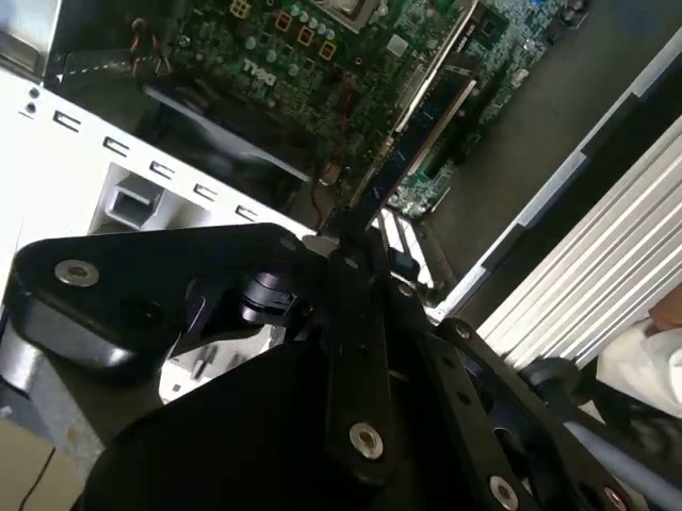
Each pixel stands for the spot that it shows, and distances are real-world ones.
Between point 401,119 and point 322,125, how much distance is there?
0.293 ft

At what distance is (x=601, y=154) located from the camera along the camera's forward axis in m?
0.204

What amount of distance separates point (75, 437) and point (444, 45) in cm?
26.9

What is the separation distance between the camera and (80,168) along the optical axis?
37.3 centimetres

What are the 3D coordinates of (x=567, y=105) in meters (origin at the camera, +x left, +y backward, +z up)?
(-0.148, -0.271, 0.097)

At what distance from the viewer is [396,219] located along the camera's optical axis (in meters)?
0.373

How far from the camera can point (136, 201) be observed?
366 millimetres

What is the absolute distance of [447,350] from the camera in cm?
9.3

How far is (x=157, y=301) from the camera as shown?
0.073 m

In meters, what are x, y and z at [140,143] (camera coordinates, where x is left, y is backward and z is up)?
(0.092, -0.193, 0.052)

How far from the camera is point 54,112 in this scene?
186 mm

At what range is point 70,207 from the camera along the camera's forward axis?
39.1cm

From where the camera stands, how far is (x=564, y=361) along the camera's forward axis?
0.496 meters

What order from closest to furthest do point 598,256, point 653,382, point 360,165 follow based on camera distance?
point 360,165 → point 598,256 → point 653,382

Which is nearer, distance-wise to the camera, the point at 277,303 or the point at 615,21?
the point at 277,303

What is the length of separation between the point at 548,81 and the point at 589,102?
61 mm

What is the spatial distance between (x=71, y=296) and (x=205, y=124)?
0.159 metres

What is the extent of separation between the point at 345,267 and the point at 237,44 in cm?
26.9

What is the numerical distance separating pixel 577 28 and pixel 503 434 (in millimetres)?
317

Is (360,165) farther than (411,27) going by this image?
Yes

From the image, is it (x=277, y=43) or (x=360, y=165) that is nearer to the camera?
(x=277, y=43)

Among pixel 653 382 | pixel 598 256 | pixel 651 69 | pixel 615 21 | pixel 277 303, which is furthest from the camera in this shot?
pixel 653 382

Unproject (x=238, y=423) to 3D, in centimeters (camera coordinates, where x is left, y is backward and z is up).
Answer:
(1.6, -6.5, -2.6)
